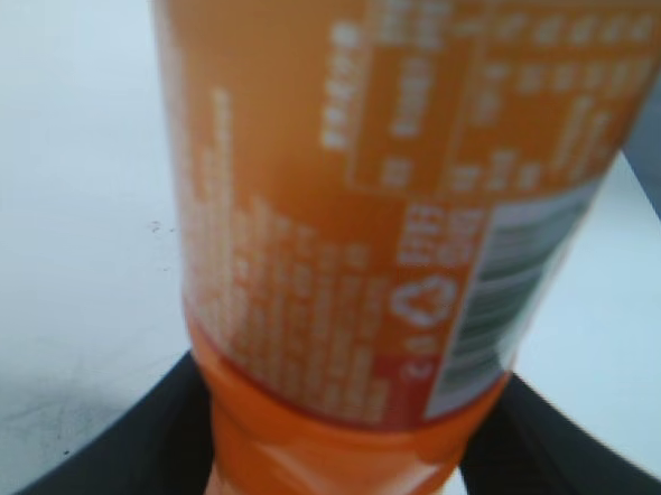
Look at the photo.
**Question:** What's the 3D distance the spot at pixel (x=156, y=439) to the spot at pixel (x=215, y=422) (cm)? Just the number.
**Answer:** 2.5

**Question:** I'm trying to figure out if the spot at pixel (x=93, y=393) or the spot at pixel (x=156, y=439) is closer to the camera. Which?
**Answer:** spot at pixel (x=156, y=439)

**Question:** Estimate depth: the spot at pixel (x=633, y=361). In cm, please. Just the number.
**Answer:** 22.2

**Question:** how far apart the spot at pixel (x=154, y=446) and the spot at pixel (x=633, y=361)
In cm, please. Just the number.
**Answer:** 20.2

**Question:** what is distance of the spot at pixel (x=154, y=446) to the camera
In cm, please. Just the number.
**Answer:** 8.3

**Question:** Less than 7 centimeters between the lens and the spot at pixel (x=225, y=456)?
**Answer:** No.

